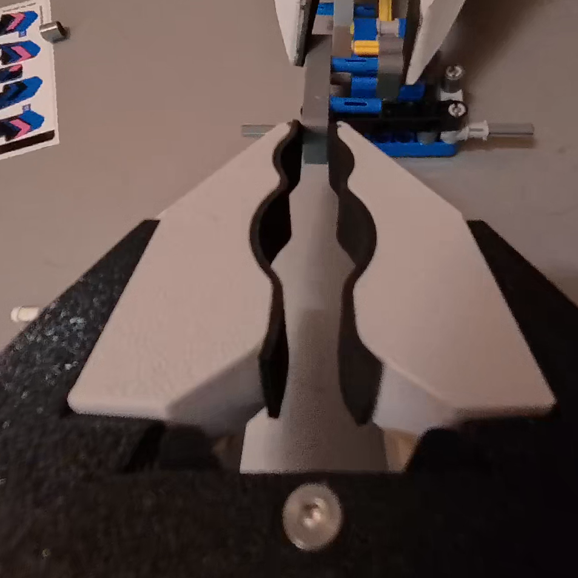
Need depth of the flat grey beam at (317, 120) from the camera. 13.7 cm
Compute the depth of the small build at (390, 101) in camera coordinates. 15.4 cm
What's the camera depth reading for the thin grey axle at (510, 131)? 16.3 cm
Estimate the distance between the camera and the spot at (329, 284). 17.5 cm
